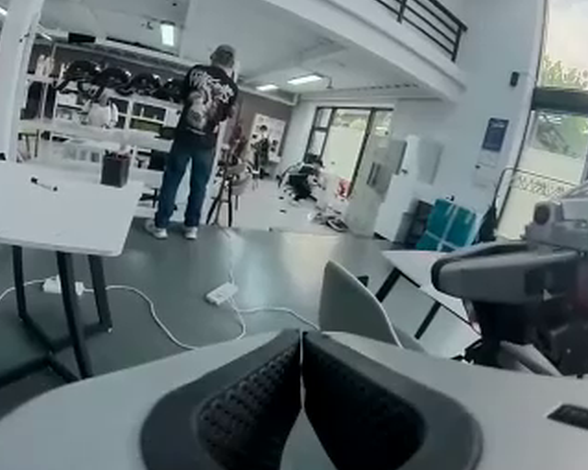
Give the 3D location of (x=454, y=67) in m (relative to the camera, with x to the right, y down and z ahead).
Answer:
(2.380, -2.404, 3.284)

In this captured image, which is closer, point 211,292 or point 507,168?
point 211,292

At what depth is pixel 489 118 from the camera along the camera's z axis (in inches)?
128.43

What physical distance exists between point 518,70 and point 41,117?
5.965 meters

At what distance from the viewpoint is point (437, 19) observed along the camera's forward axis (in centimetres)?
311.1

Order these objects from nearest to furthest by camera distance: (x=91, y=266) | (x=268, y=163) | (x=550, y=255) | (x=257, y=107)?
(x=550, y=255), (x=91, y=266), (x=257, y=107), (x=268, y=163)

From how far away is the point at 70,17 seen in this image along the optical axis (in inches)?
132.20

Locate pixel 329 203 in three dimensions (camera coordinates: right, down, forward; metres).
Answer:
(0.759, -0.672, 5.958)

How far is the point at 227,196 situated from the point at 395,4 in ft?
11.250

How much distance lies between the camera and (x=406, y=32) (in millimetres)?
2758

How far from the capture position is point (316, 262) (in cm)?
286.2

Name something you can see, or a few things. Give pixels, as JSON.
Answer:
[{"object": "white square table", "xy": [13, 209]}]

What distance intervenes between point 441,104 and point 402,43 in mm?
1603

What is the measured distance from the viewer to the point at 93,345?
1.137m

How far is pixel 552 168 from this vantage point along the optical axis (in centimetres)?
284.7

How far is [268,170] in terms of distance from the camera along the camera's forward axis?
234.59 inches

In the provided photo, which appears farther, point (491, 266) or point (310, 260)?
point (310, 260)

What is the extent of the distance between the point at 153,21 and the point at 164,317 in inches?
159.08
